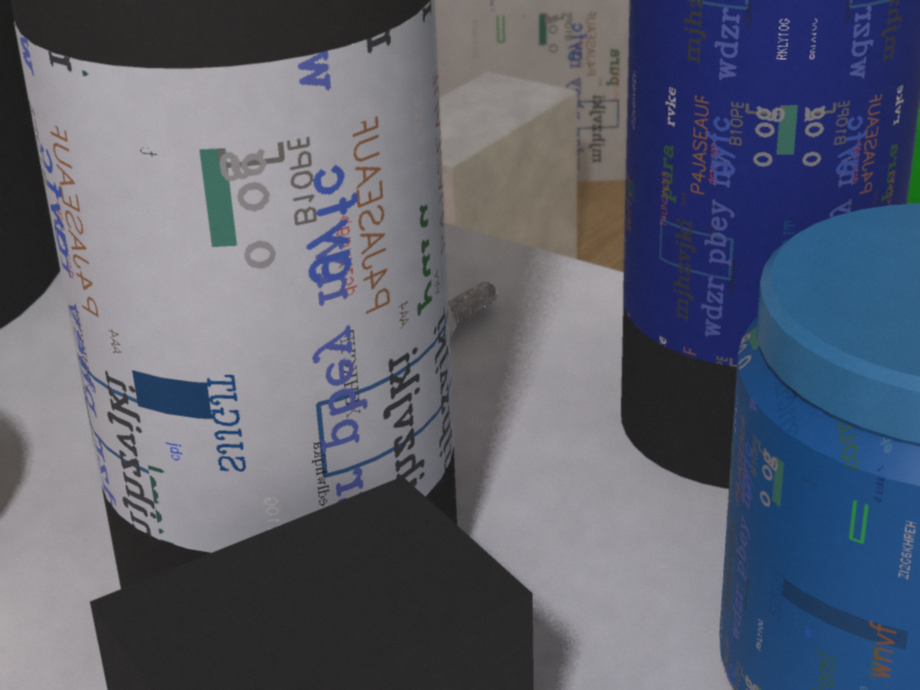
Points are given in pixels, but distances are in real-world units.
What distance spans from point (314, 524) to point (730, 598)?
9.8 centimetres

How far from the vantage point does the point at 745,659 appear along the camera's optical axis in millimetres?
341

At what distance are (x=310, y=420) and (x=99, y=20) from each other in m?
0.095

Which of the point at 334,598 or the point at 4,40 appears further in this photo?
the point at 4,40

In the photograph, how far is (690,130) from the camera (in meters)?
0.382

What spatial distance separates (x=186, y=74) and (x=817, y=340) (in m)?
0.130

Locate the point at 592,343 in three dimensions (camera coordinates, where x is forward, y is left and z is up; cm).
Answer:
(50.0, -4.3, 0.0)

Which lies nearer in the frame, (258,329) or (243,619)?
(243,619)

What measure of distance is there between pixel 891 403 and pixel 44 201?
347 millimetres

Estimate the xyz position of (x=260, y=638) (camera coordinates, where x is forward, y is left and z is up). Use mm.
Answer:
(287, 37, -55)

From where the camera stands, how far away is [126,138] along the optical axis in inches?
11.70

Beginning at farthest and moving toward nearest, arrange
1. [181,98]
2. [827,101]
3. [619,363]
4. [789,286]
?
1. [619,363]
2. [827,101]
3. [789,286]
4. [181,98]

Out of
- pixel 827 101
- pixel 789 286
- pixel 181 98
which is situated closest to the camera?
pixel 181 98

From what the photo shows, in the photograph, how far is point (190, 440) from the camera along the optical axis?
331 mm

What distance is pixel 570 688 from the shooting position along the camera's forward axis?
14.24 inches

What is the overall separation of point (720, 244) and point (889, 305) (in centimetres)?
9.1

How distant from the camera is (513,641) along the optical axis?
298 mm

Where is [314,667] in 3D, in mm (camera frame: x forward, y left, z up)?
(279, 27, -59)

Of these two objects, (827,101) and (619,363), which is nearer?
(827,101)

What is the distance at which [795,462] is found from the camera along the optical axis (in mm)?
303

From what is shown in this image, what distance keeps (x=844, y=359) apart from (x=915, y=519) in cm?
3.3

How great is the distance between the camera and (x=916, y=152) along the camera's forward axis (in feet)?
5.223

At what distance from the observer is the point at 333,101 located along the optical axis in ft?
0.978
